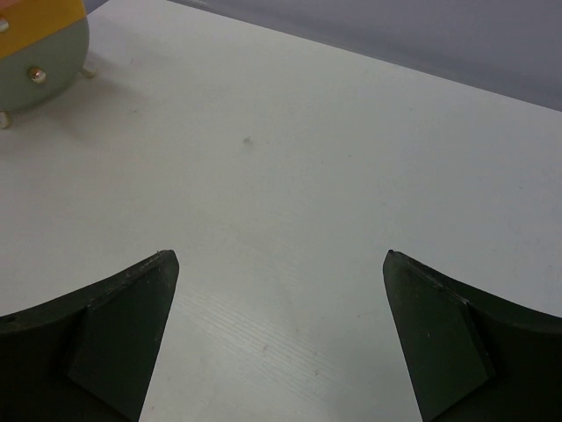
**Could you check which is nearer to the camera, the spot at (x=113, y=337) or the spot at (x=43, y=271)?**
spot at (x=113, y=337)

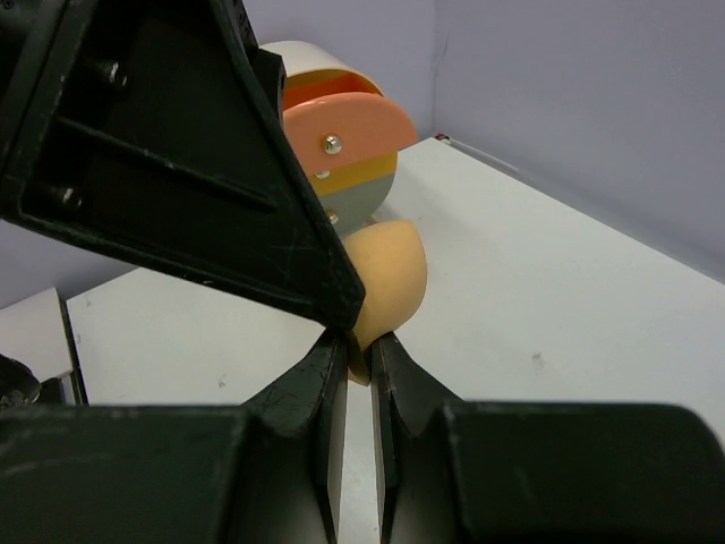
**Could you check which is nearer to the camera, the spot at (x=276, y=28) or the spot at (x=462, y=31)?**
spot at (x=276, y=28)

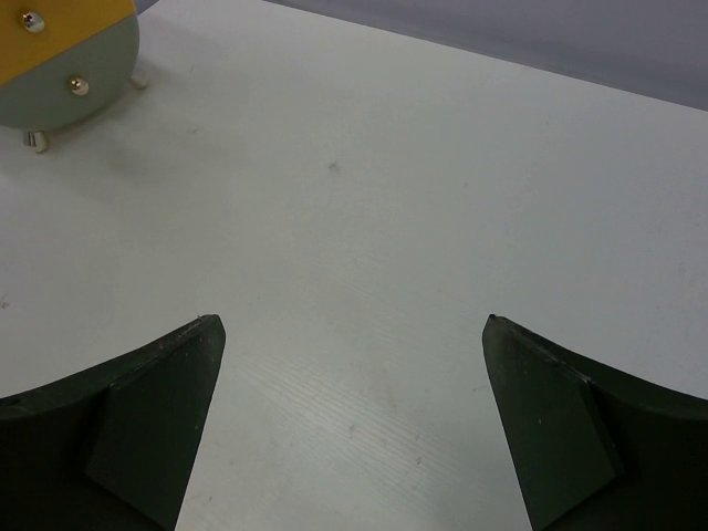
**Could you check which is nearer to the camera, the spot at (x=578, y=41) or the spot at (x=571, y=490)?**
spot at (x=571, y=490)

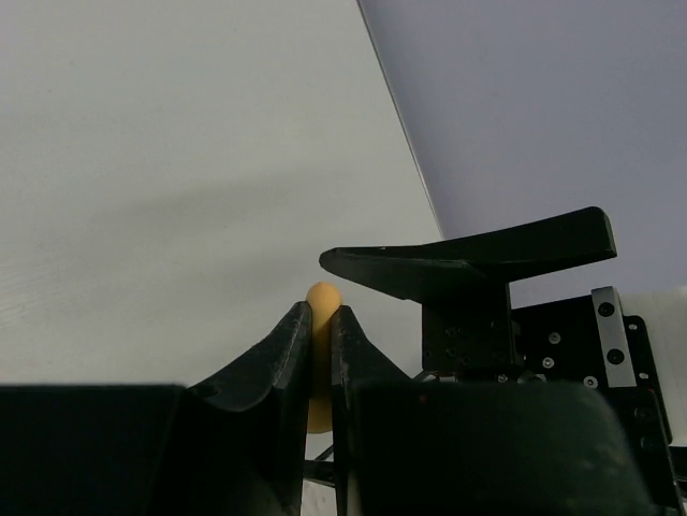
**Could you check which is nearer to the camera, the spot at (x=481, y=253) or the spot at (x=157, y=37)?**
spot at (x=481, y=253)

